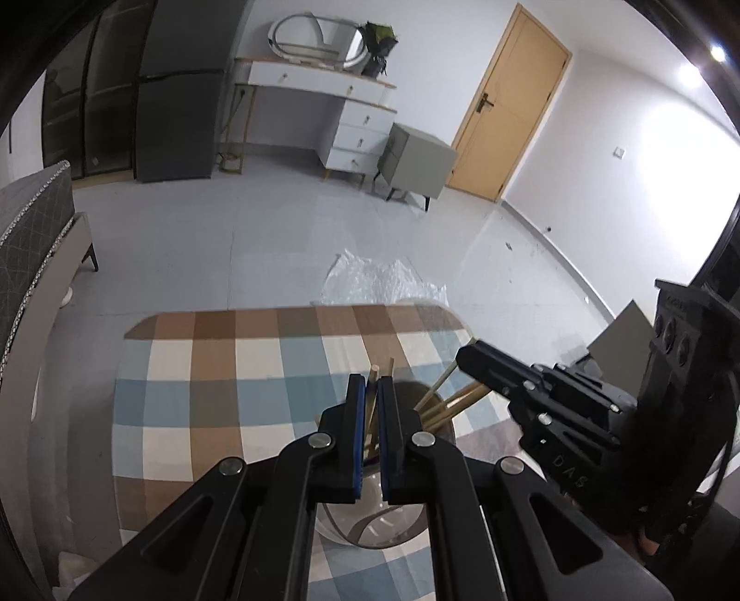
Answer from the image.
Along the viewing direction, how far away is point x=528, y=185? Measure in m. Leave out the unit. 2.470
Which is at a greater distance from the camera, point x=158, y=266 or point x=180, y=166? point x=180, y=166
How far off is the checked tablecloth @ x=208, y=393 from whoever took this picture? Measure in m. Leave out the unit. 0.297
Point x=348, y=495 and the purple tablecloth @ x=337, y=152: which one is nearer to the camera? not in the image
